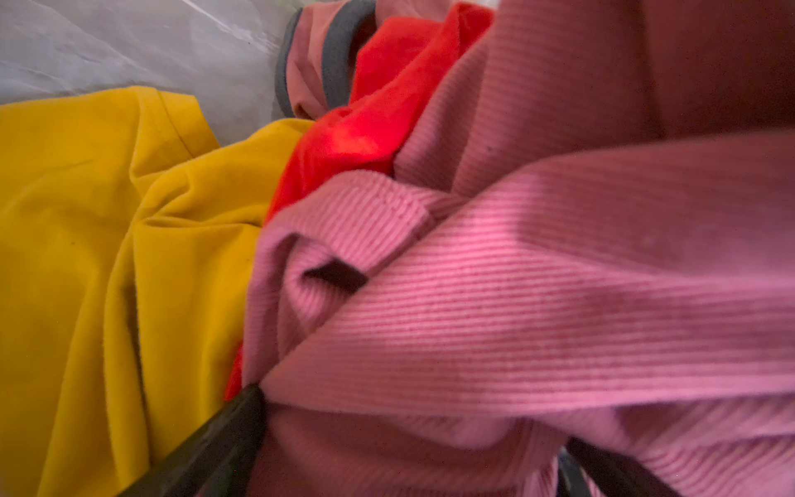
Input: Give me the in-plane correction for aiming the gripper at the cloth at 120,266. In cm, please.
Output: 9.5 left, 3.9 up
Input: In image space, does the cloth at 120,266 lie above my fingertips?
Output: yes
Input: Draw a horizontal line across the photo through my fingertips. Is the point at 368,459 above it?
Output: no
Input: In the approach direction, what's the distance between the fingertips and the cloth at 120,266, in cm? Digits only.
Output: 2.3
